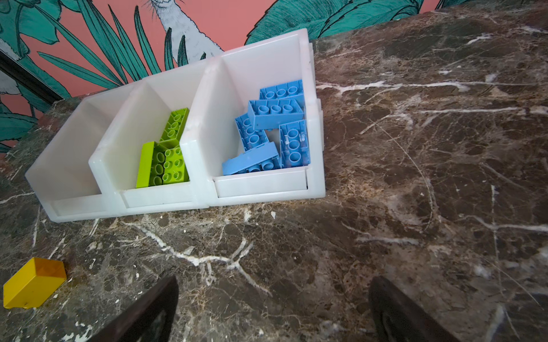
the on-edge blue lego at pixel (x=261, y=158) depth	20.4 centimetres
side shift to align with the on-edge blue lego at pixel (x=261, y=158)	Left: 0.8 centimetres
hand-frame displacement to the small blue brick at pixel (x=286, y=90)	Right: 2.4 centimetres, up: 6.7 centimetres and forward: 23.0 centimetres
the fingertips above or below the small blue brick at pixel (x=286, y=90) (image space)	Below
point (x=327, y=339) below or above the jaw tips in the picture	Below
